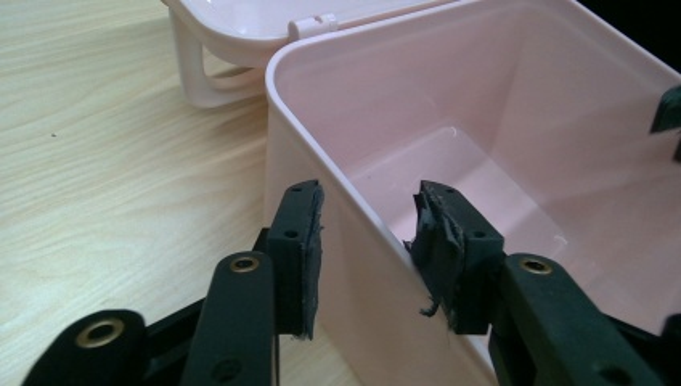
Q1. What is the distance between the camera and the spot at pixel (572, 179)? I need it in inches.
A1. 10.4 inches

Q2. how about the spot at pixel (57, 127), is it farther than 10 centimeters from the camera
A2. yes

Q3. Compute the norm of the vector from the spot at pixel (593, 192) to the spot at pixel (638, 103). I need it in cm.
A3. 6.9 centimeters

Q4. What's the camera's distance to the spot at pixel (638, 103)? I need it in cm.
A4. 21.4 centimeters

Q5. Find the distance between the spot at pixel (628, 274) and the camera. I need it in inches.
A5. 9.8 inches

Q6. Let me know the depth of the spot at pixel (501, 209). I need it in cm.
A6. 28.2 centimeters

